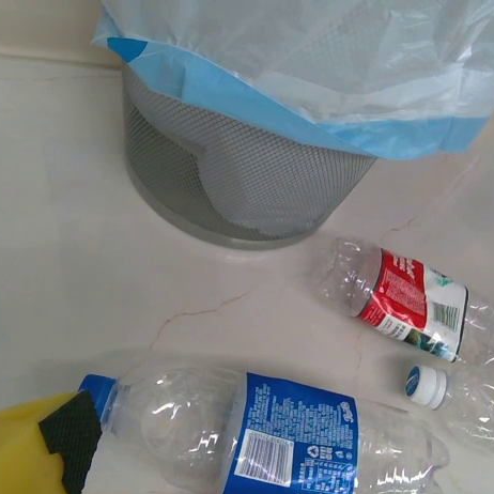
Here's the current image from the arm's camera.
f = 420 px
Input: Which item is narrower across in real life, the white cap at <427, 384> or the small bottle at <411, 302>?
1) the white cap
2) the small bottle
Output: 1
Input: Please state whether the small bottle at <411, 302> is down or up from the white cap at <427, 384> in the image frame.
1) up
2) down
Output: 1
